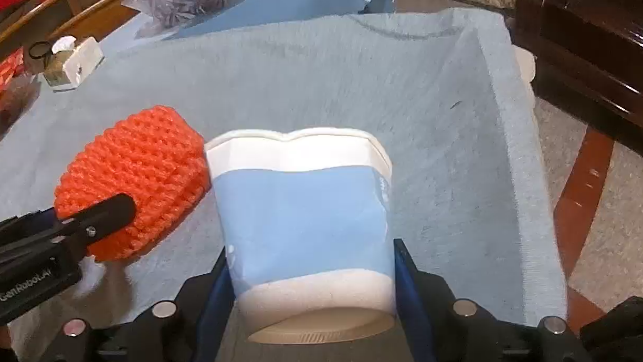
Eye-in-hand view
<question>From this photo, how wide is the blue-and-white paper cup at (303, 226)?</question>
<answer>0.054 metres wide.</answer>
<question>What is the distance between the camera and the blue-and-white paper cup at (303, 226)?</question>
<answer>The camera is 0.099 metres from the blue-and-white paper cup at (303, 226).</answer>
